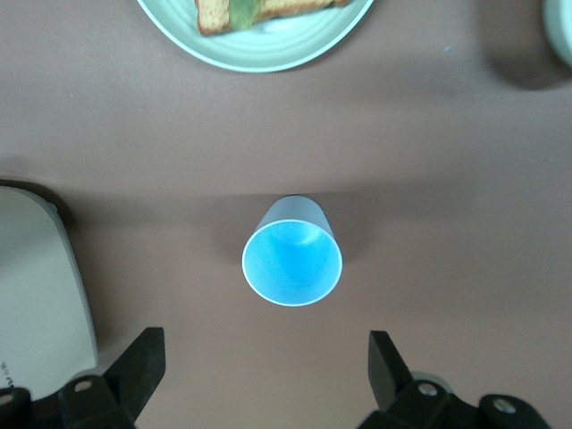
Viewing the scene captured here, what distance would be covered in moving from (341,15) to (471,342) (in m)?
0.362

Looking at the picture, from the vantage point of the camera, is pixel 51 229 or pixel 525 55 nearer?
pixel 525 55

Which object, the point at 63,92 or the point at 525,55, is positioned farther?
the point at 63,92

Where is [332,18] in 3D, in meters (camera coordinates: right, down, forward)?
(0.033, -0.150, 0.257)

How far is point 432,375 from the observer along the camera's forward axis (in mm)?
412

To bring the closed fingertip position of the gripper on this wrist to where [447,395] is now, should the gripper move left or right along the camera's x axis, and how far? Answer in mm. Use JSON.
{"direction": "right", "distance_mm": 57}

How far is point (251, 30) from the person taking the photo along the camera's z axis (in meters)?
0.267

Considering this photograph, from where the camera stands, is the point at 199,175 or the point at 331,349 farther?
the point at 331,349

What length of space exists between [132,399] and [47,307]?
0.840 ft

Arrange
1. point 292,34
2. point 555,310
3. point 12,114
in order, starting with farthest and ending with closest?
point 555,310
point 12,114
point 292,34

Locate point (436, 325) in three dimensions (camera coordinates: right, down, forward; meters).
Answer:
(0.164, 0.119, 0.383)

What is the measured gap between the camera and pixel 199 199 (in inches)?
13.24

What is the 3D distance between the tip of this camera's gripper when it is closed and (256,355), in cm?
27.0

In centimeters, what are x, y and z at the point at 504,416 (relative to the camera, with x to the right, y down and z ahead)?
(5.7, 5.3, 9.1)

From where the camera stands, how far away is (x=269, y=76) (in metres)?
0.288

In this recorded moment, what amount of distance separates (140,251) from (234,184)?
12.9 centimetres

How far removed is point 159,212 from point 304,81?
186 millimetres

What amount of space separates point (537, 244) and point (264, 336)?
0.302m

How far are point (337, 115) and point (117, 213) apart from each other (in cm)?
23.4

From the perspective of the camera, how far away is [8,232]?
283 mm

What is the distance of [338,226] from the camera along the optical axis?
1.118 feet

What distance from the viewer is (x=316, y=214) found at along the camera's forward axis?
11.18 inches

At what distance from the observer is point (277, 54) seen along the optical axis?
26.8 centimetres

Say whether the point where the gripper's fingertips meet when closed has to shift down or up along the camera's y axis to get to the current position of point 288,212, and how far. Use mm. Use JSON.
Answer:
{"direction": "up", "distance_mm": 67}

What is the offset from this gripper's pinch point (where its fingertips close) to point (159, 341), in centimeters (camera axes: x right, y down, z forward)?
(-4.4, -1.0, -1.9)

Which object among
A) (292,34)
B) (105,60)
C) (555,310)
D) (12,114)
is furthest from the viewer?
(555,310)

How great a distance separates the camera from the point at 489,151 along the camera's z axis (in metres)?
0.304
